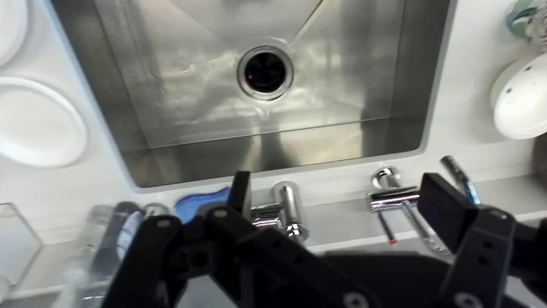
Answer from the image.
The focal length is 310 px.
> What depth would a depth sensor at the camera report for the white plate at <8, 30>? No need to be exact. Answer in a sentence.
It's 0.40m away.
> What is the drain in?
The drain is in the bottom of the metal sink.
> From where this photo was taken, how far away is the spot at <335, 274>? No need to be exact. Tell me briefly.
0.08m from the camera.
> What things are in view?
A metal sink with a drain, white plates, a blue item, chrome fixtures, a white bowl-like item and black gripper parts
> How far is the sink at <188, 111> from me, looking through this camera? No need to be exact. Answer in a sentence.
It's roughly 0.68m from the lens.
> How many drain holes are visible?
One
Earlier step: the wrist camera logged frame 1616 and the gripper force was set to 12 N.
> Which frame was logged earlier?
The wrist camera logged frame 1616.
